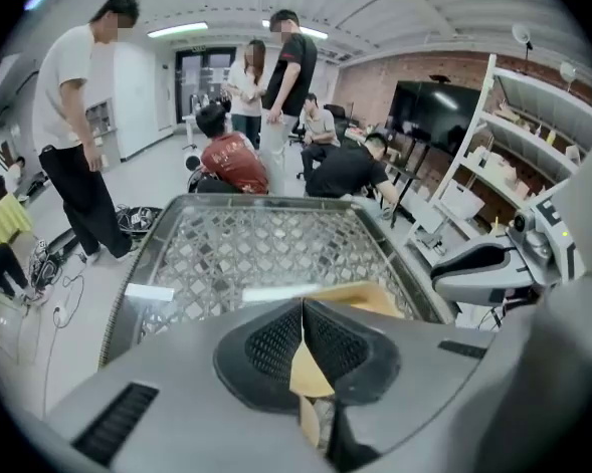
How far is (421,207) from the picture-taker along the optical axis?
64.44 inches

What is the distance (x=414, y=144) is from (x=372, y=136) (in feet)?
3.15

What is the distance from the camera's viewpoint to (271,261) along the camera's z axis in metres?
0.30

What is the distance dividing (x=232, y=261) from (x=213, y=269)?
39 mm

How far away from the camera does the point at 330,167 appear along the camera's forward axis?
0.96 metres

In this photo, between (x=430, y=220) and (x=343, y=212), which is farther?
(x=430, y=220)

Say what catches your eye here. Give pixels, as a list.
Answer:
- tan wall (313, 372)

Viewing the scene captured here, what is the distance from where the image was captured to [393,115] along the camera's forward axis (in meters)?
1.41

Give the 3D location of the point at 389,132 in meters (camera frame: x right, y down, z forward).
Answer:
(1.398, -1.549, 1.732)

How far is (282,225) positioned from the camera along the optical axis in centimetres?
38.0

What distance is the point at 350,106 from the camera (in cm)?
231.7

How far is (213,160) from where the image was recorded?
842 mm

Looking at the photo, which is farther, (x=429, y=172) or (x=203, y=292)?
(x=429, y=172)

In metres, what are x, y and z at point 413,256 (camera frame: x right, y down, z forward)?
(1.154, 0.216, 1.262)

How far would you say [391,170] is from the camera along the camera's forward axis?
195.1cm

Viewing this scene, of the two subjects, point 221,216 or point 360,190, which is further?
point 360,190

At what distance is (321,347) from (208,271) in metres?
0.25

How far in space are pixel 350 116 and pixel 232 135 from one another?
2.88 metres
